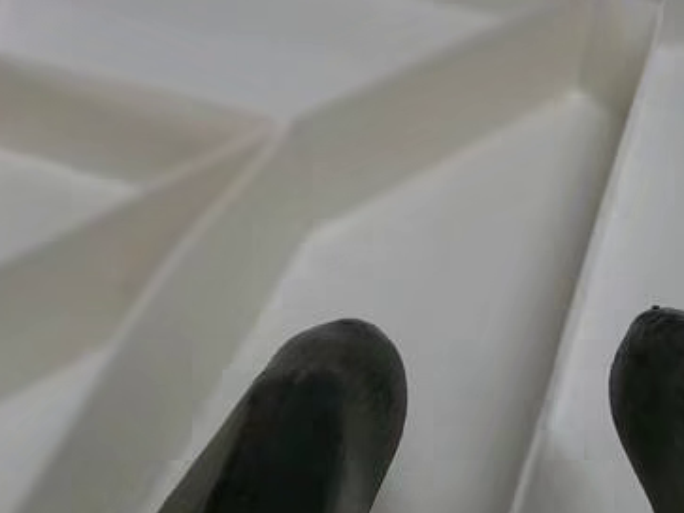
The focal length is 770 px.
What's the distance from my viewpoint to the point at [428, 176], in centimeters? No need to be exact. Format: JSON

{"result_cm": 19}

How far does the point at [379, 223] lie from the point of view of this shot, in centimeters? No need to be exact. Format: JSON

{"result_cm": 18}

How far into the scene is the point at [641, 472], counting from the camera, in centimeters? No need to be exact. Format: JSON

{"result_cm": 8}

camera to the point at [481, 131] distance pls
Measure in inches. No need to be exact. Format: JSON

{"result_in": 8}

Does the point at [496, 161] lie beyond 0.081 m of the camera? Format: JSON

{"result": true}

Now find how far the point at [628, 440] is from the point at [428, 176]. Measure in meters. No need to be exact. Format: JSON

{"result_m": 0.11}

